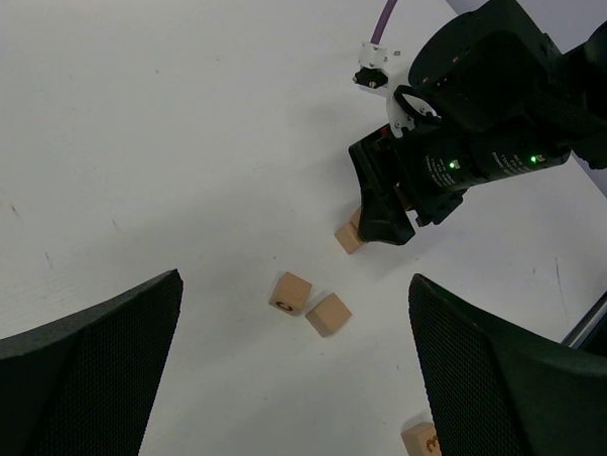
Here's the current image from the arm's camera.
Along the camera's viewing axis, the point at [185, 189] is 42.9 cm out.
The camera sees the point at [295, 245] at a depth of 44.5 cm.
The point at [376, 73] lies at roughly 33.5 cm from the camera.
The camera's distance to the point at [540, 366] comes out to 6.5 cm.
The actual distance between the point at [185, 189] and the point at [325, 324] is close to 20.7 cm.
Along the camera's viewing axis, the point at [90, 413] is 8.9 cm out.
